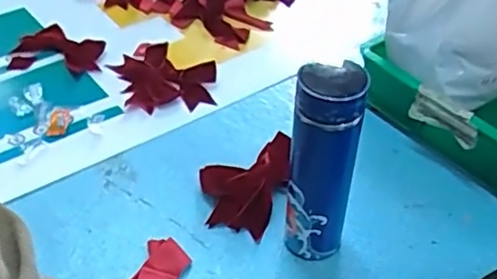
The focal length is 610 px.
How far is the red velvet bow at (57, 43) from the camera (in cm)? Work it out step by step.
Edges: (17, 45), (102, 54)
Real size ≈ 12.8 cm
Apparent size = √((102 − 17)² + (54 − 45)²) = 85 px
Distance from the camera = focal length × real size ÷ apparent size = 610 × 12.8 ÷ 85 = 91.9 cm
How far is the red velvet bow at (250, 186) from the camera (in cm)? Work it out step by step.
Edges: (288, 136), (208, 227)
Real size ≈ 14.5 cm
Apparent size = √((288 − 208)² + (227 − 136)²) = 121 px
Distance from the camera = focal length × real size ÷ apparent size = 610 × 14.5 ÷ 121 = 73.1 cm
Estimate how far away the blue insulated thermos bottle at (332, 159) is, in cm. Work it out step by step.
Edges: (335, 66), (314, 260)
Real size ≈ 19.6 cm
Apparent size = √((335 − 314)² + (260 − 66)²) = 195 px
Distance from the camera = focal length × real size ÷ apparent size = 610 × 19.6 ÷ 195 = 61.3 cm
